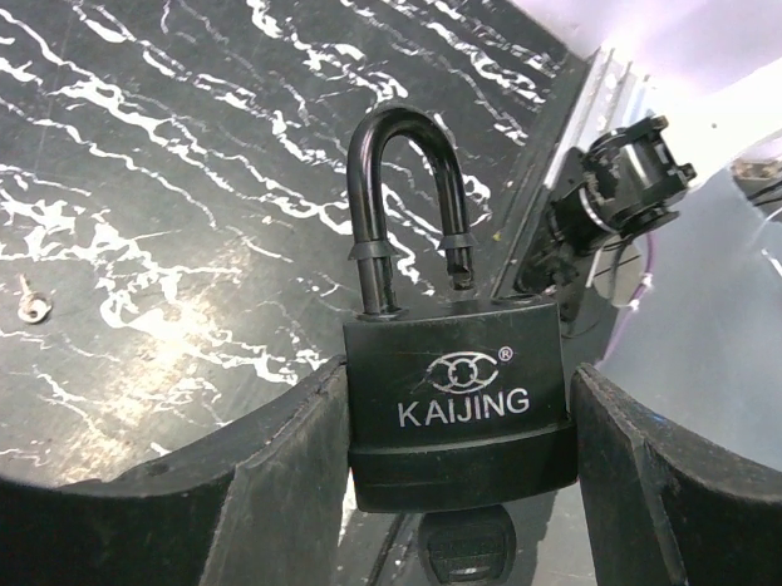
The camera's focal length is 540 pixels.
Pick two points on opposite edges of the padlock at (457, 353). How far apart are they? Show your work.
True span ≈ 9.4 cm
Endpoints: (449, 142), (464, 508)
Apparent span = √((464 − 449)² + (508 − 142)²) = 366 px
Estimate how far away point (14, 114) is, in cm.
36.8
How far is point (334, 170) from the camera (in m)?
0.466
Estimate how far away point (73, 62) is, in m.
0.396
